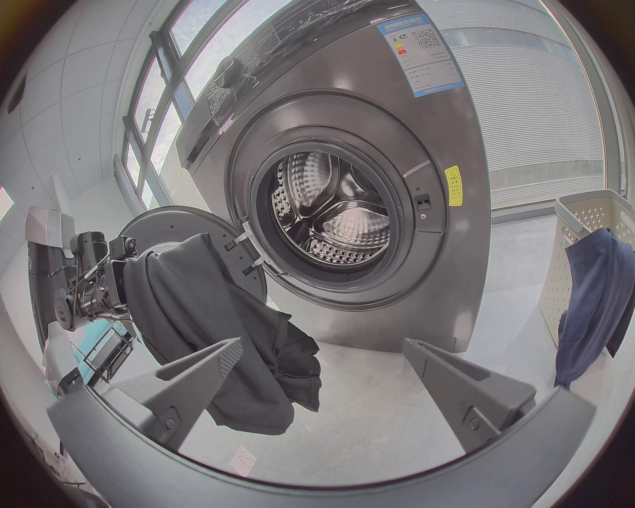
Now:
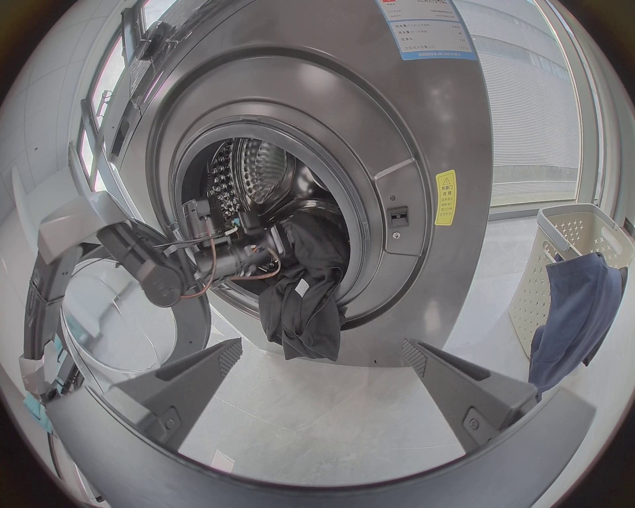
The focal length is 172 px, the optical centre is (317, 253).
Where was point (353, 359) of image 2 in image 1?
[390, 344]
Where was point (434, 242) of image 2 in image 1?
[451, 220]
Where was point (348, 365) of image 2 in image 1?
[386, 352]
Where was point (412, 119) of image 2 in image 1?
[424, 134]
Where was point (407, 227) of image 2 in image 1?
[430, 209]
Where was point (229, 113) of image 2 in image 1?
[299, 133]
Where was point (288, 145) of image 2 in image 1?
[343, 155]
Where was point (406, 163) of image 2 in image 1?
[424, 164]
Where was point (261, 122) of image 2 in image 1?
[324, 140]
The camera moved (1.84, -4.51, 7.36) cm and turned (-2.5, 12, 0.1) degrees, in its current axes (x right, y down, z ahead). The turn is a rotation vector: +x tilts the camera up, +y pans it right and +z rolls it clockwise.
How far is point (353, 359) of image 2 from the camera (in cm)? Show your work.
Same point in image 1: (390, 344)
Lens distortion: too large to triangulate
Depth ≈ 42.5 cm
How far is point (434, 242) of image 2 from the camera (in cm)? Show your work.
Same point in image 1: (451, 220)
Lens distortion: too large to triangulate
Depth ≈ 16.3 cm
